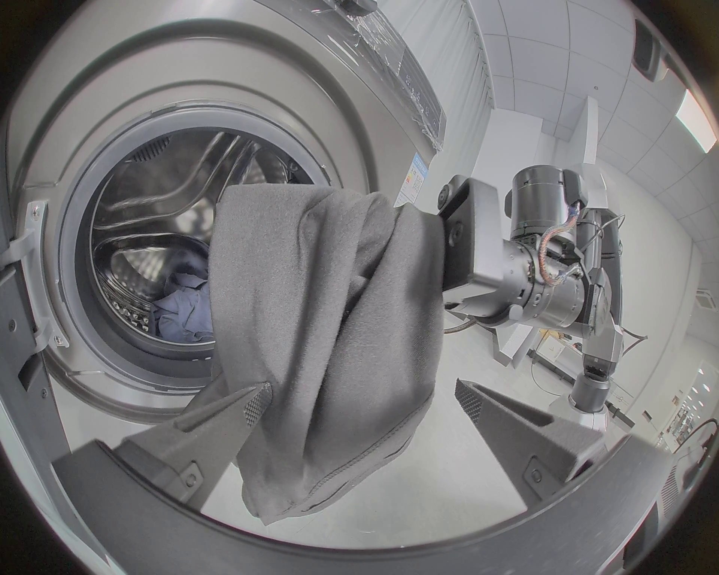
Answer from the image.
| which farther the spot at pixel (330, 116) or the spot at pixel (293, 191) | the spot at pixel (330, 116) |
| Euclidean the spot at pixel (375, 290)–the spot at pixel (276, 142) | 6.4 inches |
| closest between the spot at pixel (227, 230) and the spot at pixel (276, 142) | the spot at pixel (227, 230) |
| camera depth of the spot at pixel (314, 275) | 3.4 inches |
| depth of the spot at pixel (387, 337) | 3.4 inches |
